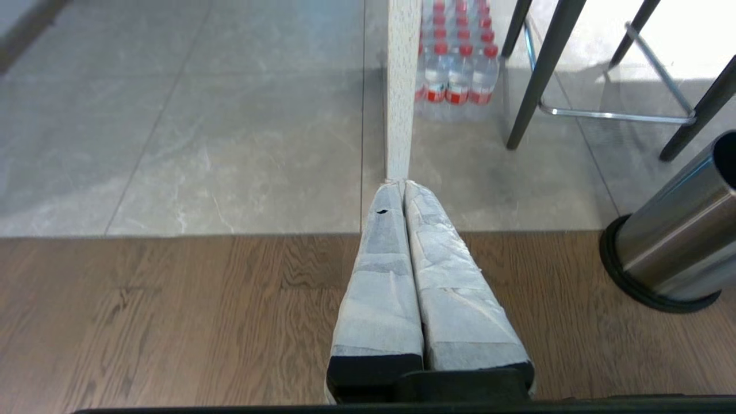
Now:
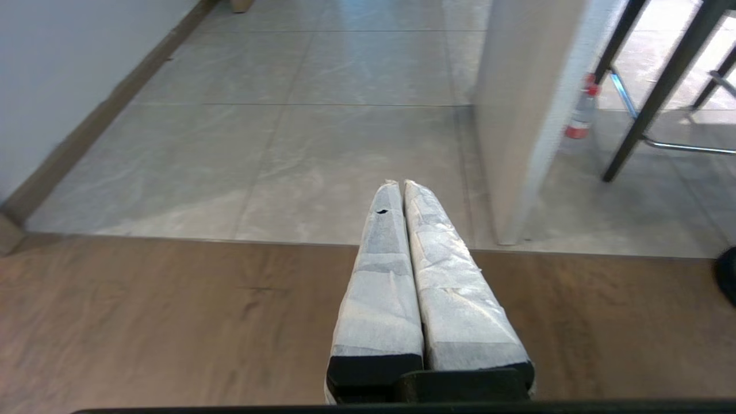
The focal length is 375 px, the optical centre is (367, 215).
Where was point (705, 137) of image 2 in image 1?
[618, 97]
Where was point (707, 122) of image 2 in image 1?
[622, 80]
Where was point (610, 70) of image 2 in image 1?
[525, 25]
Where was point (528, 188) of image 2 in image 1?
[397, 170]
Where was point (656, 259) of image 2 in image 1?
[546, 232]
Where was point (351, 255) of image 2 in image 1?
[231, 246]
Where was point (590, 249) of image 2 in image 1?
[481, 226]
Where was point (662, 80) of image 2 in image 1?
[545, 47]
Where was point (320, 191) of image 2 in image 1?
[206, 175]
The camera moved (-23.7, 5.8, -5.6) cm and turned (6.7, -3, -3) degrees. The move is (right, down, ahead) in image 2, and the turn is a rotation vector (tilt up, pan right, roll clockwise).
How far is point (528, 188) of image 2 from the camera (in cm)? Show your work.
Match in image 1: (397, 170)
Lens distortion: small
Corrected for the turn = (397, 170) rotated by (-6.7, 3, 3) degrees = (418, 216)
Disparity in x = 418 - 528 = -110 px
Pixels from centre = 418 - 367 = 51 px
Depth = (focal length * move right - pixels from centre * move ahead) / disparity = (375 * (-23.7) - 51 * (-5.6)) / (-110) = (-8887.5 - (-285.6)) / (-110) = -8601.9 / (-110) = 78.2 cm
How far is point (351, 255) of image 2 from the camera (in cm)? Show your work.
Match in image 1: (231, 246)
Lens distortion: small
Corrected for the turn = (231, 246) rotated by (-6.7, 3, 3) degrees = (248, 283)
Disparity in x = 248 - 351 = -103 px
Pixels from centre = 248 - 367 = -119 px
Depth = (focal length * move right - pixels from centre * move ahead) / disparity = (375 * (-23.7) - (-119) * (-5.6)) / (-103) = (-8887.5 - 666.4) / (-103) = -9553.9 / (-103) = 92.8 cm
